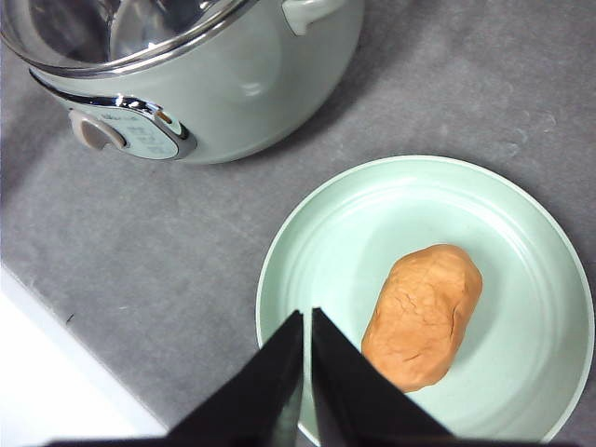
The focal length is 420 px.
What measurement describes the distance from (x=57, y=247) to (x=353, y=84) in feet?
0.983

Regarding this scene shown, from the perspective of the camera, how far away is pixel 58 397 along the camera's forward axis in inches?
13.29

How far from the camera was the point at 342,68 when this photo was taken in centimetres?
31.3

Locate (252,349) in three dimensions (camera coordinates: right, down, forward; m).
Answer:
(-0.039, 0.093, 0.307)

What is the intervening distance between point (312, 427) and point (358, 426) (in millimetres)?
219

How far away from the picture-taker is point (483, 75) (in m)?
0.320

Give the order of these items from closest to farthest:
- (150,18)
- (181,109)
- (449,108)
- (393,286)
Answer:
(393,286) → (181,109) → (449,108) → (150,18)

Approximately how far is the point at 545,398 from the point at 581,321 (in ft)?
0.159

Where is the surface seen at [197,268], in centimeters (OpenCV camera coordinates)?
(-8.7, 3.7, 33.8)

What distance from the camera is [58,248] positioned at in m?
0.383

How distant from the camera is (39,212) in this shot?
1.316 feet

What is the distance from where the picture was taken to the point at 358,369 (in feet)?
0.291

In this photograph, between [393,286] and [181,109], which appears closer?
[393,286]

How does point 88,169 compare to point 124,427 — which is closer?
point 124,427

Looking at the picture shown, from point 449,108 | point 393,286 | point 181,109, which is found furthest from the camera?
point 449,108

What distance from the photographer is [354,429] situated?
68mm

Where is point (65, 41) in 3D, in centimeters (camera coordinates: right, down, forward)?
(-18.1, -13.7, 31.9)

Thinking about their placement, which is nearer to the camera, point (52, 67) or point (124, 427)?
point (52, 67)

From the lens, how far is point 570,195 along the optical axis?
0.280m

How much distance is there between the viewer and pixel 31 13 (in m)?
0.300

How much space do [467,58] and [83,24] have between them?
1.022 ft

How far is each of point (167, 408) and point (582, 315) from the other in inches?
11.04

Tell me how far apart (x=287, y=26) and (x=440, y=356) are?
200mm
